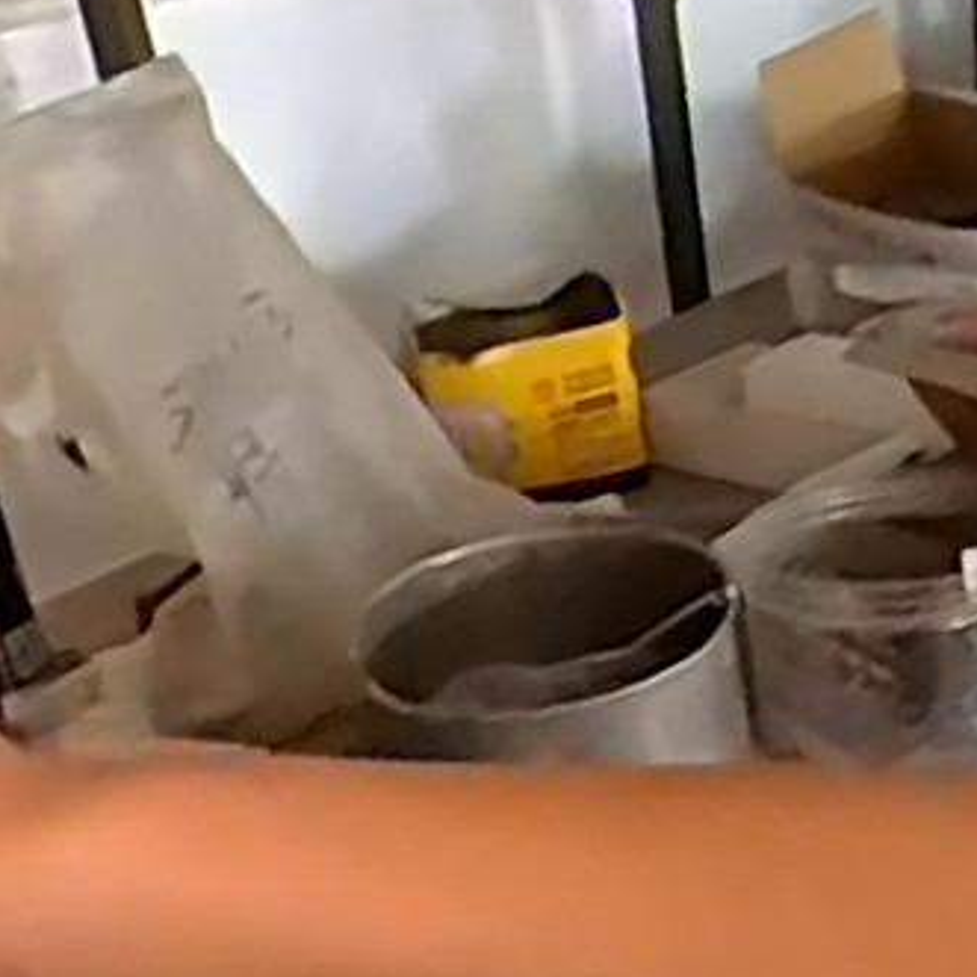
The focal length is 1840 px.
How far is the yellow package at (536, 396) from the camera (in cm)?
94.2
